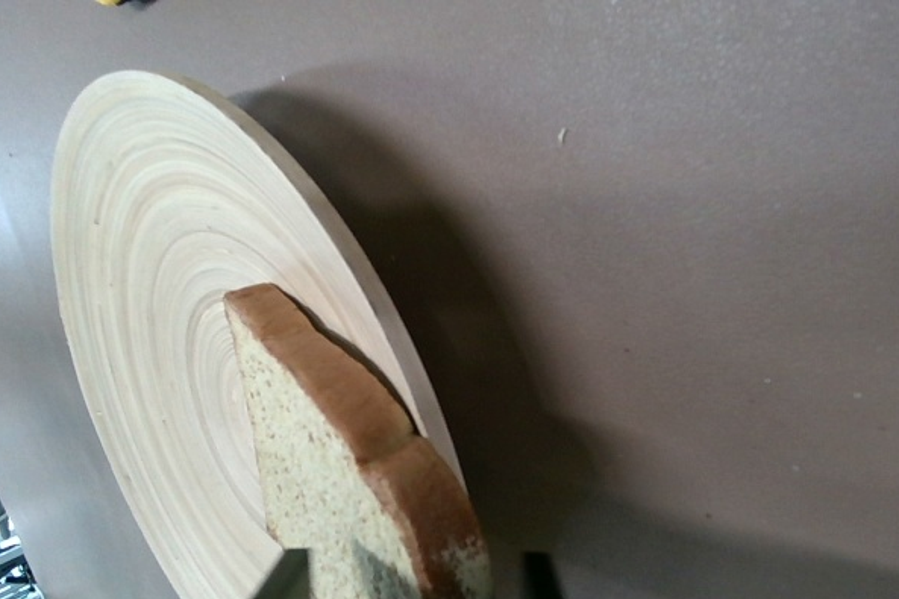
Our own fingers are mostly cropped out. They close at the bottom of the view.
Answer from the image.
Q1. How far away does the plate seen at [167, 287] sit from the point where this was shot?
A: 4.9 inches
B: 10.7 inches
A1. B

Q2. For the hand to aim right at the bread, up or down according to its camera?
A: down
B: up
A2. B

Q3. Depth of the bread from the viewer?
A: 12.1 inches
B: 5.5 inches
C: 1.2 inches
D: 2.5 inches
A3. B

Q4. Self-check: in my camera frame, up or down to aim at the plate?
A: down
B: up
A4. B

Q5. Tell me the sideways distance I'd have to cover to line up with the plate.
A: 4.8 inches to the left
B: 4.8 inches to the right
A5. A

